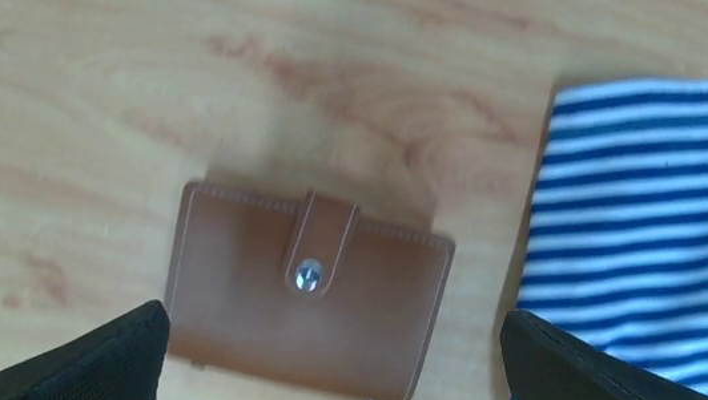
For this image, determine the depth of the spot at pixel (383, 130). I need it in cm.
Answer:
roughly 23.4 cm
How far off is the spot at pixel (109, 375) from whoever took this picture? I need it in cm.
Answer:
roughly 10.9 cm
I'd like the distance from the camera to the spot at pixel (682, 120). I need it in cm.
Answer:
roughly 23.3 cm
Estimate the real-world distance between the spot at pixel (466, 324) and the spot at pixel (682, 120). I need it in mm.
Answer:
roughly 118 mm
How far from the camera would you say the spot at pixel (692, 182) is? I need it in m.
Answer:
roughly 0.230 m
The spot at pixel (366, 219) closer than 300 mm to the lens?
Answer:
yes
